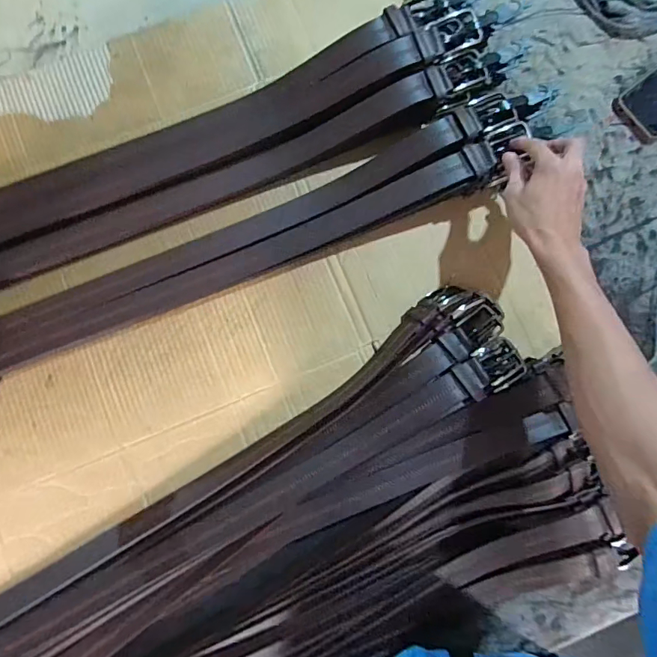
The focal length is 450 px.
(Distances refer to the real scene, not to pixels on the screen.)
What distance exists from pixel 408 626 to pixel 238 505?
0.844 feet

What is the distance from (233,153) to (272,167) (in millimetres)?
54

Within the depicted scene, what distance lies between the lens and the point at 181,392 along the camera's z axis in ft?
1.893

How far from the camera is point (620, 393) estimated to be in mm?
394

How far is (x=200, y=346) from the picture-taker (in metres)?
0.582

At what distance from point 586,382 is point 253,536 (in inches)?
15.96

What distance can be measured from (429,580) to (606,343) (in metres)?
0.369

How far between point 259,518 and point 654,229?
648 mm

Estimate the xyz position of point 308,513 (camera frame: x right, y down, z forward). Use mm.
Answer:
(-26, 223, 575)

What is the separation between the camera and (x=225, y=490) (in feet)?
1.870

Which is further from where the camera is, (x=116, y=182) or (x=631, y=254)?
(x=631, y=254)

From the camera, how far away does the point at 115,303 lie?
0.560 m

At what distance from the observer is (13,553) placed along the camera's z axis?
0.552 metres

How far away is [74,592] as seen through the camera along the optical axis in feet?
1.790

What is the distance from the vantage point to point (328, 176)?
1.973 ft

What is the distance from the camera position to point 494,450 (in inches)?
22.75

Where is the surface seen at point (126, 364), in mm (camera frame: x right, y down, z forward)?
(-264, 45, 574)

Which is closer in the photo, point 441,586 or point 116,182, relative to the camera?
point 116,182

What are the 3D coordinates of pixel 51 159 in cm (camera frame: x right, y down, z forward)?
(-38.2, -23.3, 57.3)

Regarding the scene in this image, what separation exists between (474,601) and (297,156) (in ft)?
1.980

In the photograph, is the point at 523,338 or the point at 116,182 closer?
the point at 116,182
